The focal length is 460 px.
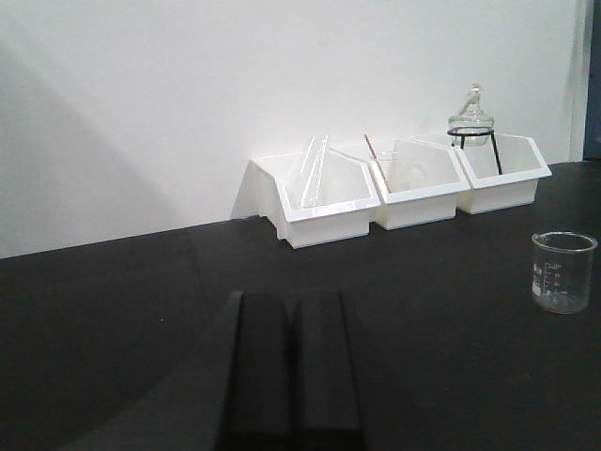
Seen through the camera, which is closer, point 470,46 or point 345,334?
point 345,334

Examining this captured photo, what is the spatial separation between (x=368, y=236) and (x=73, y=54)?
1.817ft

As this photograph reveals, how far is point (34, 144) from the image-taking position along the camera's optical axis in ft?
2.499

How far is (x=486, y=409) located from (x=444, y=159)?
0.502 metres

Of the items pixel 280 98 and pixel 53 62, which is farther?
pixel 280 98

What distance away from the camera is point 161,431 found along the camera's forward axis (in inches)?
2.63

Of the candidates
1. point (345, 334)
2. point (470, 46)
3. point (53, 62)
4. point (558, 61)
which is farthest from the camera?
point (558, 61)

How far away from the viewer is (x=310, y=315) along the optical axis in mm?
101

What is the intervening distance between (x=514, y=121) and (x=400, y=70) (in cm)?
30.8

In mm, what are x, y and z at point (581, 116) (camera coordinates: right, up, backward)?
(666, 199, -1068)

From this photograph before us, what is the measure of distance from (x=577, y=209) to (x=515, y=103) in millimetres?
336

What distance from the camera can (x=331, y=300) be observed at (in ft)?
0.355

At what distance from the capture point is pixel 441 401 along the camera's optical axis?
37.2 cm

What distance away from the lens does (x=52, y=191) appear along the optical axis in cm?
78.6

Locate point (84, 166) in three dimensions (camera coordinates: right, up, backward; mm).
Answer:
(-349, 64, -792)

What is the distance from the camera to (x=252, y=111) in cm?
85.5

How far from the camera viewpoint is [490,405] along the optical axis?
0.363 meters

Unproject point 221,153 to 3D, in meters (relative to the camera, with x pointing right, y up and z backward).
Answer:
(-0.128, 0.094, -0.857)

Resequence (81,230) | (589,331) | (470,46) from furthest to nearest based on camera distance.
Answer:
(470,46), (81,230), (589,331)

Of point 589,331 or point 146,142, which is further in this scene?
point 146,142

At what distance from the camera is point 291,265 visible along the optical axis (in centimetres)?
65.4

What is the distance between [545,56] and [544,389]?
0.865 metres

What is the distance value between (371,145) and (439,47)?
0.236m
